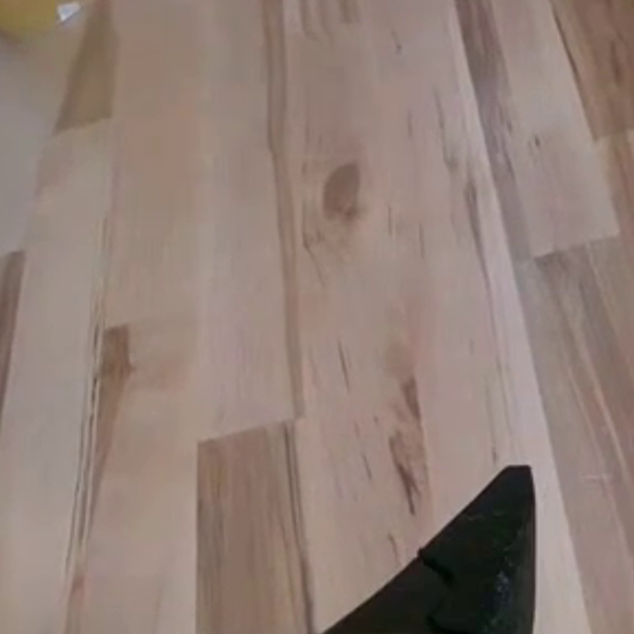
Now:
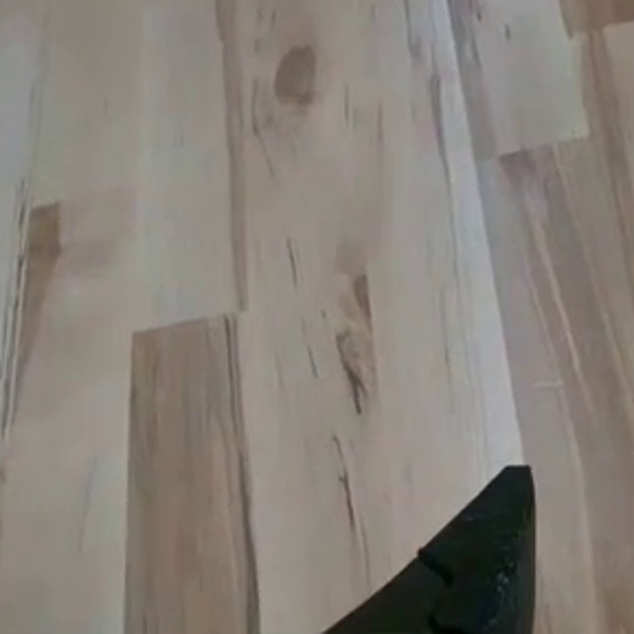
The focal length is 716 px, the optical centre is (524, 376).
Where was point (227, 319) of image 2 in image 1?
[285, 425]
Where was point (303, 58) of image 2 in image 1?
[348, 175]
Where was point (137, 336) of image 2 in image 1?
[202, 446]
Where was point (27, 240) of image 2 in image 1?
[100, 360]
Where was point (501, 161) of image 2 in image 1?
[537, 262]
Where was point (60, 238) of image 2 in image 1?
[129, 356]
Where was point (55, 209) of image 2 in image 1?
[125, 330]
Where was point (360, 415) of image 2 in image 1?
[414, 514]
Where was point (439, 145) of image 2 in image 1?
[478, 251]
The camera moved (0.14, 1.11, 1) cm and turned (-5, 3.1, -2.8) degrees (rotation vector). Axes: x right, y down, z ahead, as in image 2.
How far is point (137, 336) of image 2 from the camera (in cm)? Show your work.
Same point in image 1: (202, 446)
Lens distortion: small
Corrected for the turn = (202, 446) rotated by (5, -3.1, 2.8) degrees = (154, 367)
Shift in y = 367 − 336 = 31 px
Pixels from centre = 367 − 376 = -9 px
Depth = (focal length × move down − pixels from centre × move ahead) / shift = (716 × 1.11 − (-9) × 1) / 31 = (794.76 − (-9)) / 31 = 803.76 / 31 = 25.9 cm
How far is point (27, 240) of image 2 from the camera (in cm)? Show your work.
Same point in image 1: (100, 360)
Lens distortion: too large to triangulate
Depth ≈ 27.3 cm
